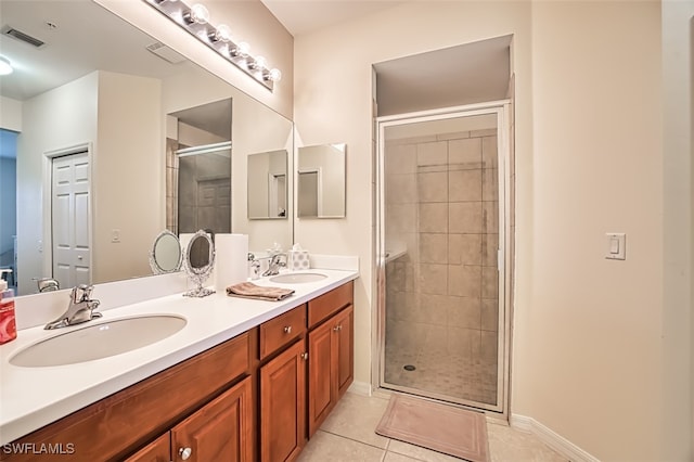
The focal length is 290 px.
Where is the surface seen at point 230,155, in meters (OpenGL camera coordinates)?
(-0.70, 0.46, -1.73)

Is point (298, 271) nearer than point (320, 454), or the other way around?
point (320, 454)

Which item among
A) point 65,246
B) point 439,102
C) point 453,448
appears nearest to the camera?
point 65,246

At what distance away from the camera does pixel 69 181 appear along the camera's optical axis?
103 cm

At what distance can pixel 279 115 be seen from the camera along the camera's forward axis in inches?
83.3

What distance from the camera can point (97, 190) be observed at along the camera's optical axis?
110 centimetres

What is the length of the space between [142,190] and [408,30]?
184 cm

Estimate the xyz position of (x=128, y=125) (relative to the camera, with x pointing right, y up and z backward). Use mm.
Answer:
(-913, 442, -1196)

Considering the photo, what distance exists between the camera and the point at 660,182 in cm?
111

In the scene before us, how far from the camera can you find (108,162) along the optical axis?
3.69ft

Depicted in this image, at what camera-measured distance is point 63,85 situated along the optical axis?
102 centimetres

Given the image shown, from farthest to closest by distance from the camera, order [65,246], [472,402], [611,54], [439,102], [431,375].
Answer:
[439,102] → [431,375] → [472,402] → [611,54] → [65,246]

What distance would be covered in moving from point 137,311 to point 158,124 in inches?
32.7

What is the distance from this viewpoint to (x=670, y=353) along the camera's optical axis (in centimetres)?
55

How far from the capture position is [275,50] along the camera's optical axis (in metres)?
2.05

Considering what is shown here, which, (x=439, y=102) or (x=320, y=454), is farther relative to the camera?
(x=439, y=102)

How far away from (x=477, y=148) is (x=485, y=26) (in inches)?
29.5

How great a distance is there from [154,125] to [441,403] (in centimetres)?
226

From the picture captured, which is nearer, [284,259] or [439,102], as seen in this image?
[284,259]

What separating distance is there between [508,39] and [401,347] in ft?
7.60

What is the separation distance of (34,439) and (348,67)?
2.25 metres

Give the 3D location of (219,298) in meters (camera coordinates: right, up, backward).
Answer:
(-0.56, -0.30, -1.27)

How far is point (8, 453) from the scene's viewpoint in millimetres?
482
